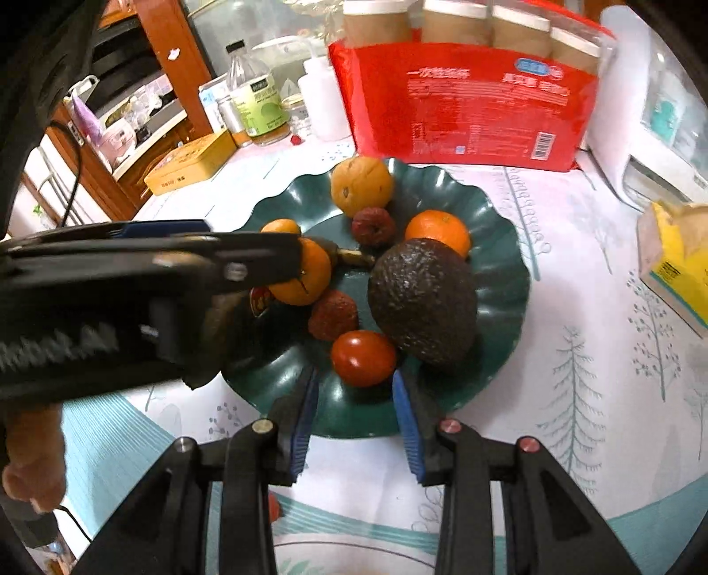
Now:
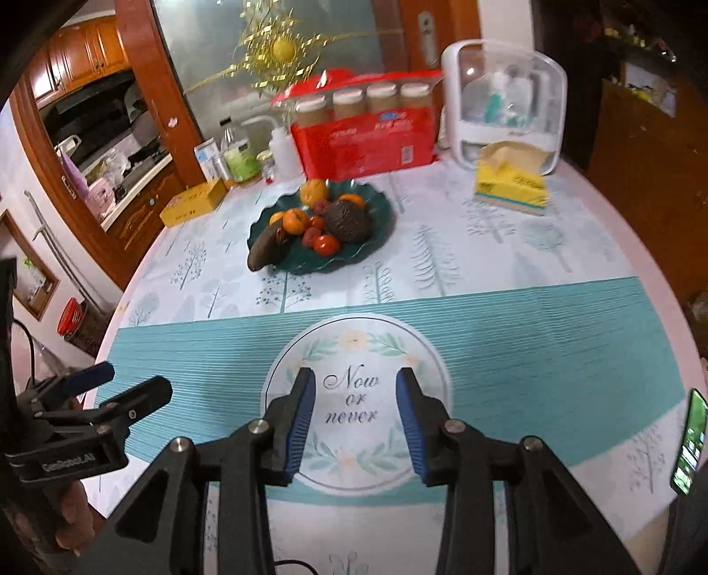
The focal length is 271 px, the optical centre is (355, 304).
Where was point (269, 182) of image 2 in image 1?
[295, 141]
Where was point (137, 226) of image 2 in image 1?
hidden
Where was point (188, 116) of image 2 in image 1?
[194, 45]
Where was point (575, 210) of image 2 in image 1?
out of view
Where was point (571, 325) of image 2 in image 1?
out of view
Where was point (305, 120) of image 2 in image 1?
[361, 34]
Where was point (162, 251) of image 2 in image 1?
hidden
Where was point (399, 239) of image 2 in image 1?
[526, 360]
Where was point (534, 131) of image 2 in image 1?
out of view
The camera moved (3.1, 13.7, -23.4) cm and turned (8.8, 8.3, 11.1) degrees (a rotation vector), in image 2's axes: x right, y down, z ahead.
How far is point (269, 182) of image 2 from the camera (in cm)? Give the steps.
Match in image 1: (295, 141)
Lens distortion: too large to triangulate
Estimated depth ~ 59.3 cm
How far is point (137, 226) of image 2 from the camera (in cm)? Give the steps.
Match in image 1: hidden, so can't triangulate
Estimated depth ~ 111.1 cm
